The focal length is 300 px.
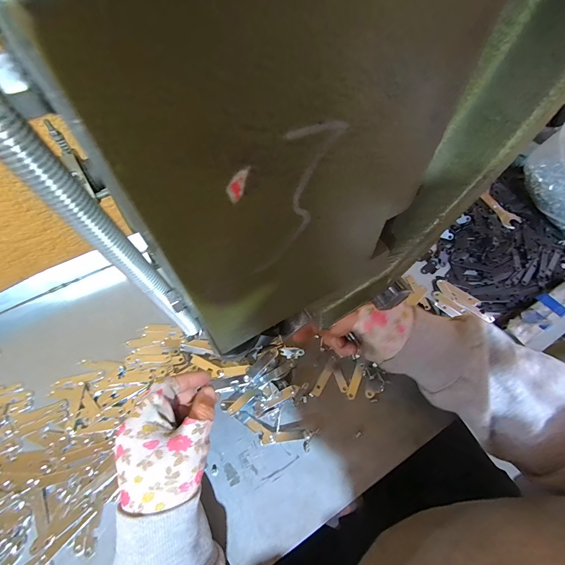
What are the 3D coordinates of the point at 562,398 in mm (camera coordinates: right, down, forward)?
(244, 101, 264)

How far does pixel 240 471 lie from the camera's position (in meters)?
0.309

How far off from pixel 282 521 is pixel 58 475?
0.227m

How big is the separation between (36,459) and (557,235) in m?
0.714

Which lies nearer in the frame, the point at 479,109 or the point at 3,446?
the point at 479,109

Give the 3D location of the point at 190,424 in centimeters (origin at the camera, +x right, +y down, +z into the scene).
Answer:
(-7.5, 11.7, 24.9)

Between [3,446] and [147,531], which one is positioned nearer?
[147,531]

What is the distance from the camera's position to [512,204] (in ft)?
1.550

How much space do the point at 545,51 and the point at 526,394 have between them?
0.262 m

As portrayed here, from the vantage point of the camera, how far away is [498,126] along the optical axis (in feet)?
0.419

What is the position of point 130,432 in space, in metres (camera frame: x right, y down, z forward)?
(-0.118, 0.116, 0.236)

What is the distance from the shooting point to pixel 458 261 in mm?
422

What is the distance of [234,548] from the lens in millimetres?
278

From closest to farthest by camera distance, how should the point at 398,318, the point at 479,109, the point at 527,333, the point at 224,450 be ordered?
the point at 479,109 → the point at 398,318 → the point at 224,450 → the point at 527,333

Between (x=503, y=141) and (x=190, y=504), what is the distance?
29.8 cm

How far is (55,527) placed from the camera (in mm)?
286

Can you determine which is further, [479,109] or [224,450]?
[224,450]

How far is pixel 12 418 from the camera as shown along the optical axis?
0.332 metres

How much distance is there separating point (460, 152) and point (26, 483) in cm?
45.2

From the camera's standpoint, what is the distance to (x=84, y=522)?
28.8 centimetres

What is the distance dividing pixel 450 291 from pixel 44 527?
1.669 feet

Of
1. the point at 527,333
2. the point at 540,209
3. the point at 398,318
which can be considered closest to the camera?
the point at 398,318

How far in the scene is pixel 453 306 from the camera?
1.275 ft
